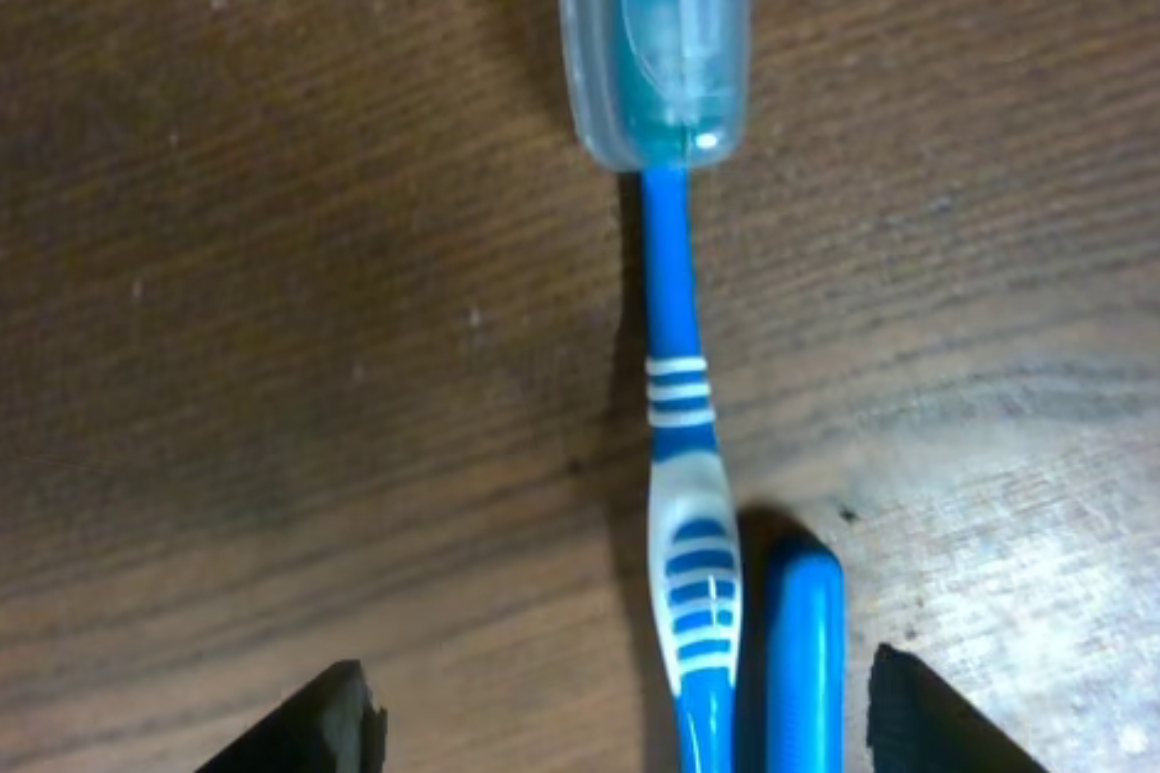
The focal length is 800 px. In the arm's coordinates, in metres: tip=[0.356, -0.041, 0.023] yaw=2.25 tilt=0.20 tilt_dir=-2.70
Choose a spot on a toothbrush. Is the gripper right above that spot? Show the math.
Toothbrush: pixel (694, 551)
Spot straight below the gripper: (580, 586)
Offset right in the image ≈ 0.015 m
Offset up in the image ≈ 0.011 m
Image right, in the arm's axes = (cos(yaw), sin(yaw)) = (cos(2.25), sin(2.25)) = (-0.628, 0.778)
Image up, in the arm's axes = (-sin(yaw), cos(yaw)) = (-0.778, -0.628)
Move = offset right · image right + offset up · image up = 0.015 · (-0.628, 0.778) + 0.011 · (-0.778, -0.628) = (-0.018, 0.005) m
Goal = tip + move = (0.356, -0.041) + (-0.018, 0.005) = (0.338, -0.036) m
Length of the move = √((-0.018)² + 0.005²) = 0.019 m
Lined up (within 0.02 m)? 0.019 < 0.02, so yes
